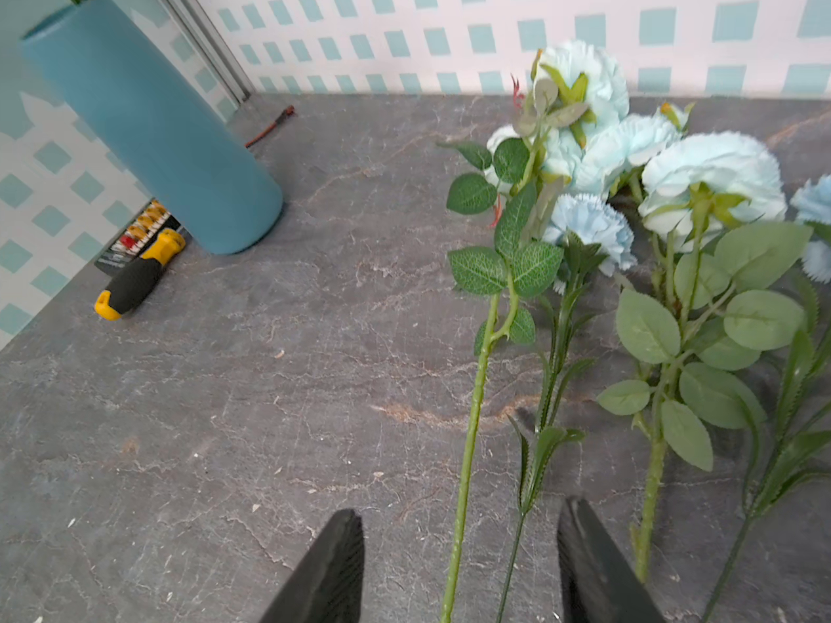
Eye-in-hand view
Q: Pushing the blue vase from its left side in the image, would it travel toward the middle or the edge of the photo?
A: The middle
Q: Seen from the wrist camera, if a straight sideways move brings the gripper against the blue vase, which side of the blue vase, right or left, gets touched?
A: Right
